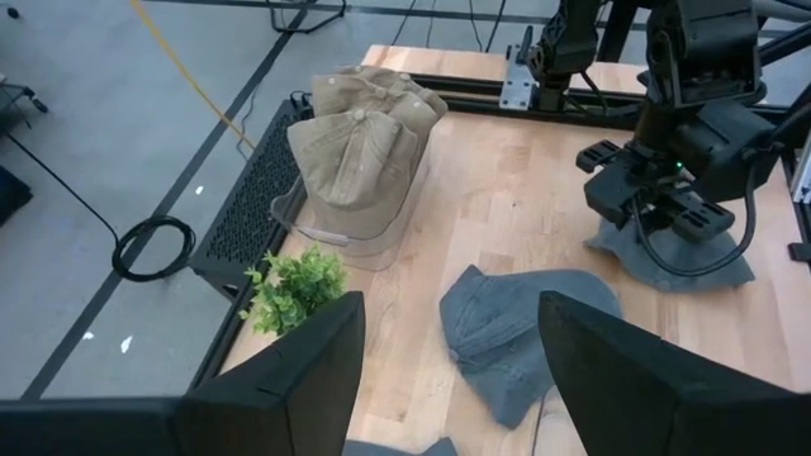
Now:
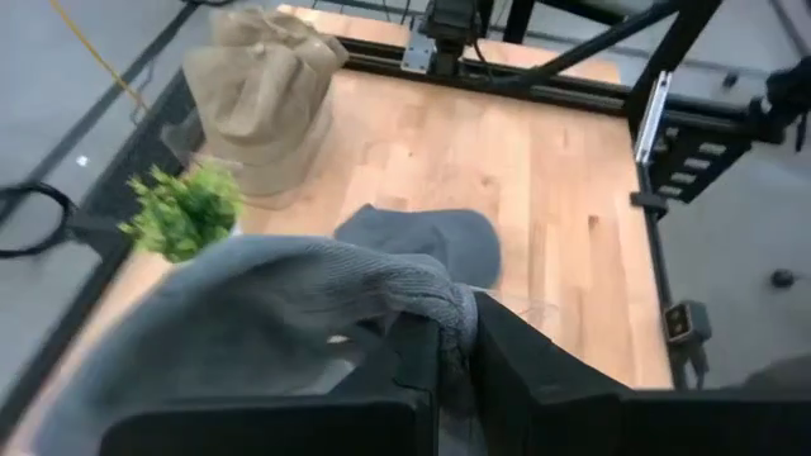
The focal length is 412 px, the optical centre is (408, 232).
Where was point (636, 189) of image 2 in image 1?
[797, 240]
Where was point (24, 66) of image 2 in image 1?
[154, 108]
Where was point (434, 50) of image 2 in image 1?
[534, 82]
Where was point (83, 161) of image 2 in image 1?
[199, 190]
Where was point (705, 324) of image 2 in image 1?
out of view
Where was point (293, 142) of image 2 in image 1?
[394, 205]
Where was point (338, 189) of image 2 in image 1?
[439, 247]
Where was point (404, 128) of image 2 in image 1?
[506, 174]
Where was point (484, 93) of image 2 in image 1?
[595, 127]
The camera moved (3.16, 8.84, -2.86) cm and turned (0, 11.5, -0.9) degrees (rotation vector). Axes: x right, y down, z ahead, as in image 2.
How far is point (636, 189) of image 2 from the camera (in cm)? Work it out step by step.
In image 1: (797, 240)
Lens distortion: small
Corrected for the turn = (797, 240) rotated by (0, -11.5, 0.9) degrees = (664, 243)
Disparity in y = 243 - 189 = 54 px
Pixels from centre = 243 - 232 = 11 px
Depth = (focal length · move down - pixels from centre · move ahead) / disparity = (412 · 8.84 - 11 · (-2.86)) / 54 = (3642.08 - (-31.46)) / 54 = 3673.54 / 54 = 68.0 cm
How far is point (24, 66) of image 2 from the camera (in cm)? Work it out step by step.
In image 1: (154, 108)
Lens distortion: small
Corrected for the turn = (154, 108) rotated by (0, -11.5, 0.9) degrees = (24, 82)
Disparity in y = 82 - 66 = 16 px
Pixels from centre = 82 - 232 = -150 px
Depth = (focal length · move down - pixels from centre · move ahead) / disparity = (412 · 8.84 - (-150) · (-2.86)) / 16 = (3642.08 - 429) / 16 = 3213.08 / 16 = 200.8 cm
